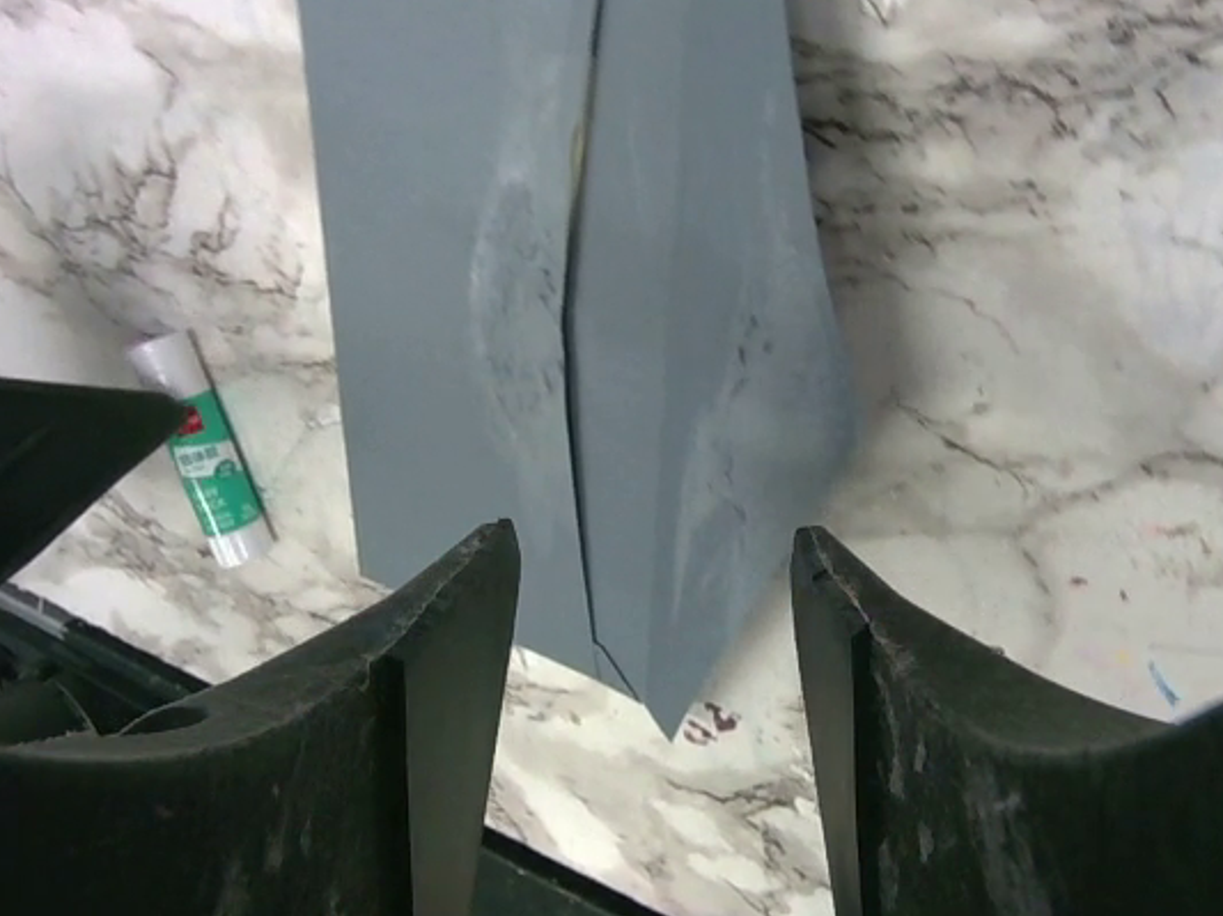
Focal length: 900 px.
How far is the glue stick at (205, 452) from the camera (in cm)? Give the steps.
Real size ≈ 8.1 cm
Edges: (157, 338), (250, 558)
Size in pixels = sqrt((250 - 157)^2 + (558 - 338)^2) = 239 px
Depth = focal length * real size / size in pixels = 900 * 8.1 / 239 = 30.5 cm
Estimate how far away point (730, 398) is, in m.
0.203
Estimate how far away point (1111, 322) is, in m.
0.166
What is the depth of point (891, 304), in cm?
18.4
